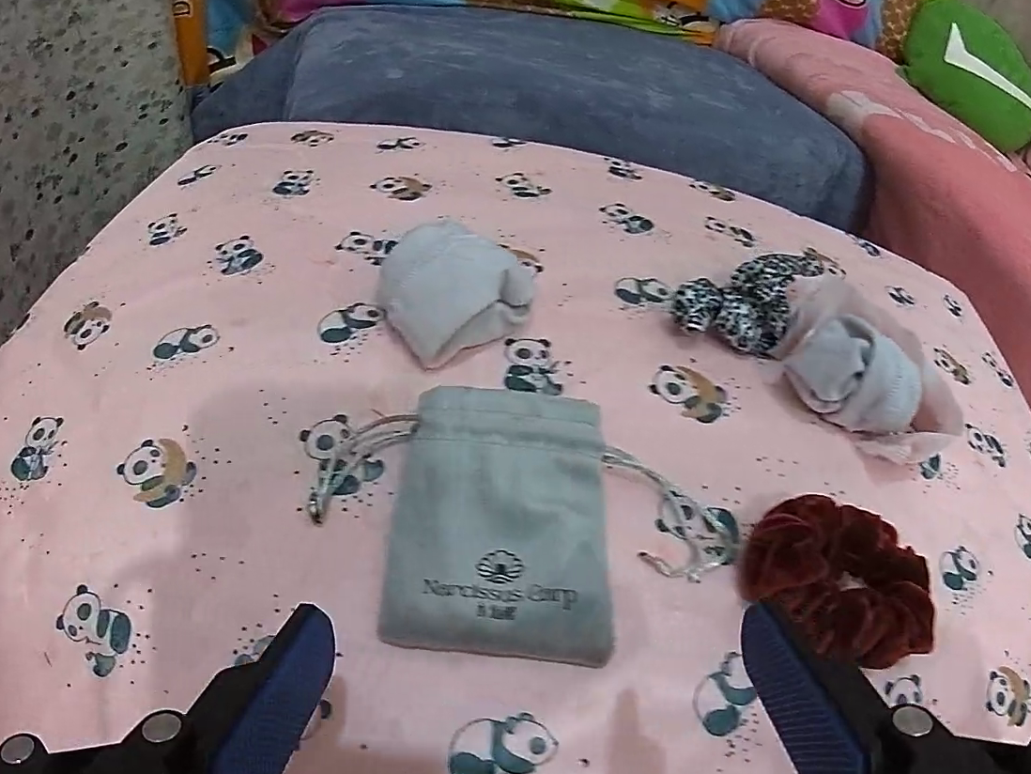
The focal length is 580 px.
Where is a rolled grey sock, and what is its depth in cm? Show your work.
Location: (452, 294)
Endpoints: (398, 335), (502, 246)
Span in the image = √((502 - 398)² + (335 - 246)²) = 137 px
Actual span ≈ 5.7 cm
Depth = focal length × actual span / span in the image = 580 × 5.7 / 137 = 24.1 cm
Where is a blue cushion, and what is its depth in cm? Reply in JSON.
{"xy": [531, 87], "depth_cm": 48.4}
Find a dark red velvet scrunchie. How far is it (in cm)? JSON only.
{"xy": [837, 580], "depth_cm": 18.4}
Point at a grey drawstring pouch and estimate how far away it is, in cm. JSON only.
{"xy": [499, 529], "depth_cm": 19.0}
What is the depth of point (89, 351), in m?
0.221
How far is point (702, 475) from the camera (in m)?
0.228
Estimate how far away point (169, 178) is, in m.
0.324
